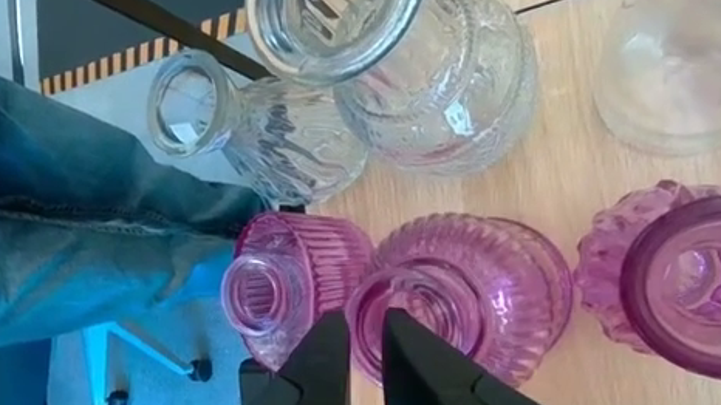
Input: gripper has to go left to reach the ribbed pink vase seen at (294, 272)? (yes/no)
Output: Yes.
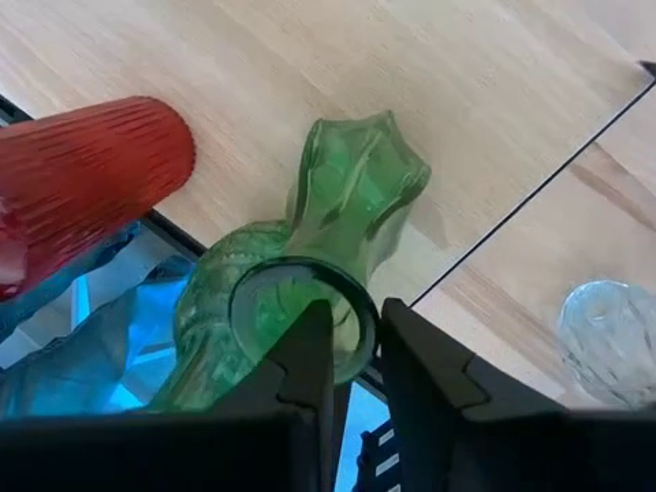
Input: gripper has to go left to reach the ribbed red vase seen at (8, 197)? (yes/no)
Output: Yes.
